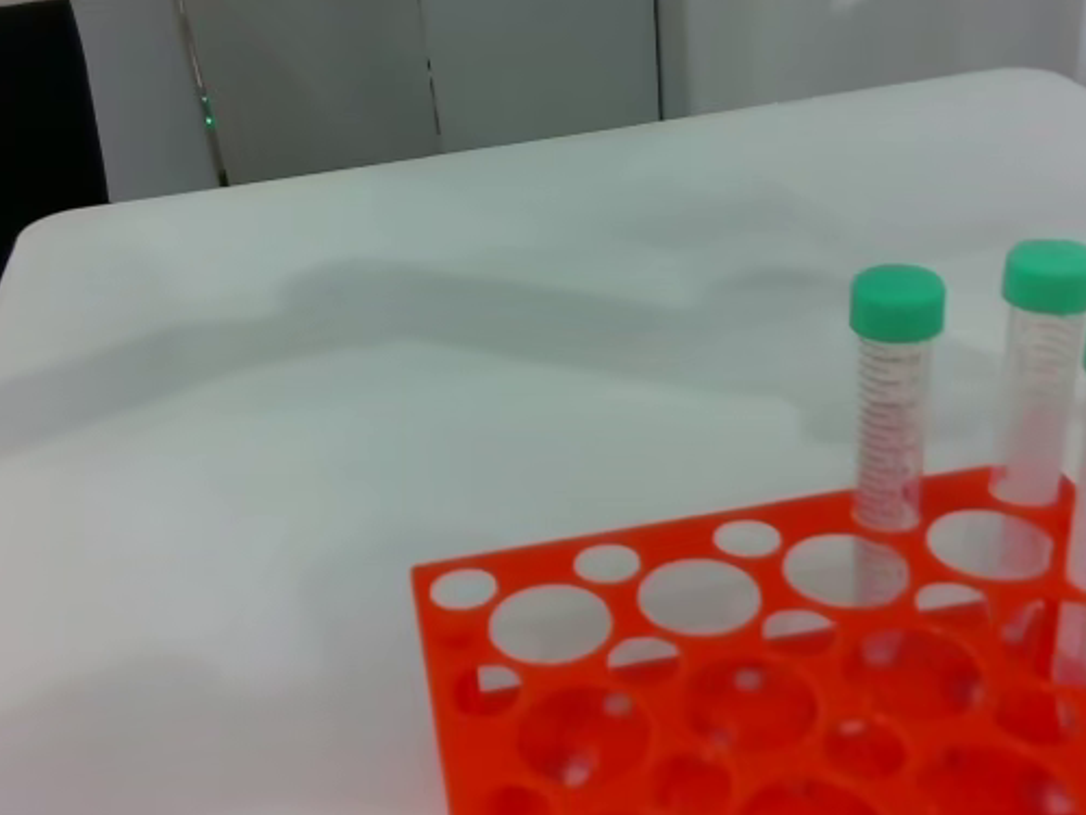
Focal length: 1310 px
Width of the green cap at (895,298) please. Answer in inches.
I'd estimate 0.8 in.
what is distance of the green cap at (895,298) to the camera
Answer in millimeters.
Somewhere near 305 mm.
